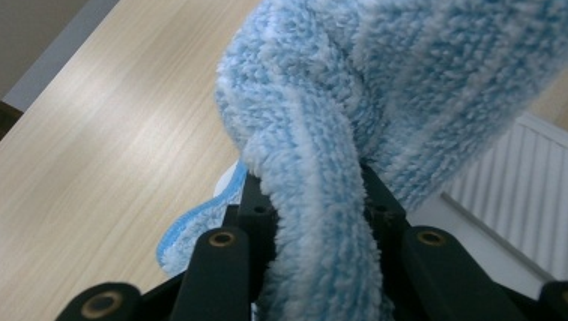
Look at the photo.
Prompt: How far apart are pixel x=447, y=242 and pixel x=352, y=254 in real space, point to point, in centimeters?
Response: 1.9 cm

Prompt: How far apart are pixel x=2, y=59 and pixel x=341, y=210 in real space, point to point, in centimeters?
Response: 154.9 cm

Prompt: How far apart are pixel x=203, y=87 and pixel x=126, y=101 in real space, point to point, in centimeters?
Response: 8.1 cm

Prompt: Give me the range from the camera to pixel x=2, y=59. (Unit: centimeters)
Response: 116.4 cm

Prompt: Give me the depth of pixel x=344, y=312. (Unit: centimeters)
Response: 6.3 cm

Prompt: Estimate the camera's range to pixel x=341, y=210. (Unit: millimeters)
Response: 72 mm

